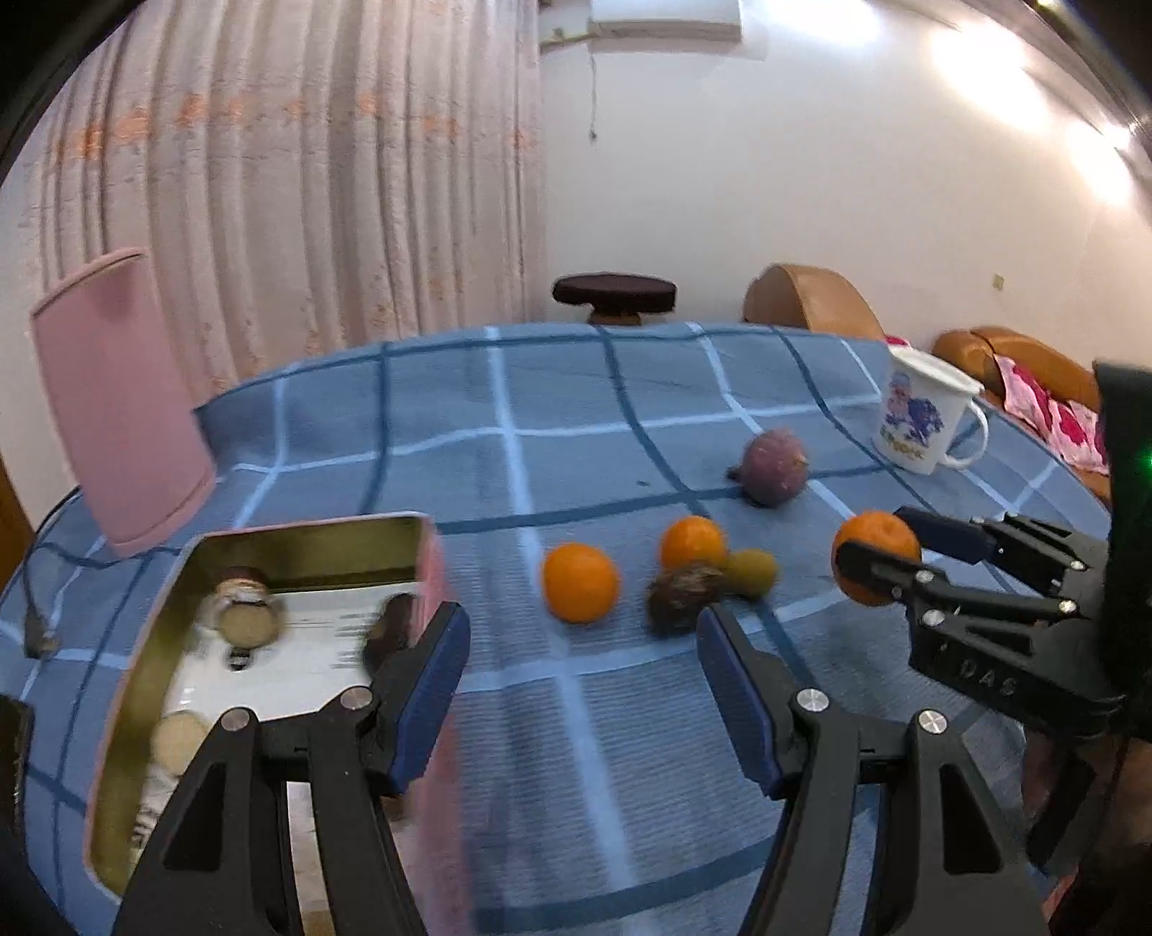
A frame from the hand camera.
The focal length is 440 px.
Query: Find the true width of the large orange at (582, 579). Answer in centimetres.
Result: Roughly 3.4 centimetres.
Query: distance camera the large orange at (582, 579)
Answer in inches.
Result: Roughly 7.6 inches.
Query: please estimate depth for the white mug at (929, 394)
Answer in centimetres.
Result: Roughly 28.0 centimetres.
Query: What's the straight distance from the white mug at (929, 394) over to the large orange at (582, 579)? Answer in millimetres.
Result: Roughly 330 millimetres.
